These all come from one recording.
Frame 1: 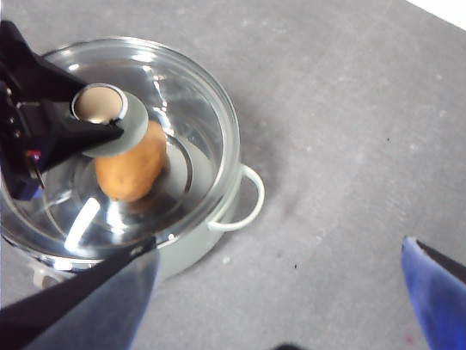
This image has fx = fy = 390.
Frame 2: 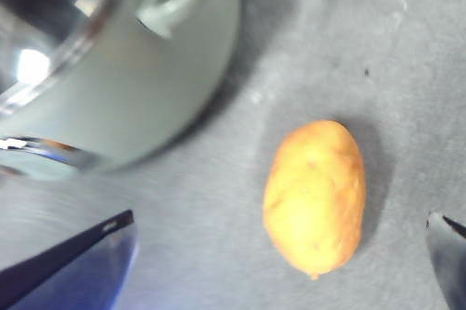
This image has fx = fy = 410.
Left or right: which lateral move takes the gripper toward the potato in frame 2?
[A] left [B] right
[B] right
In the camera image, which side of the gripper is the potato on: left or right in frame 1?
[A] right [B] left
[B] left
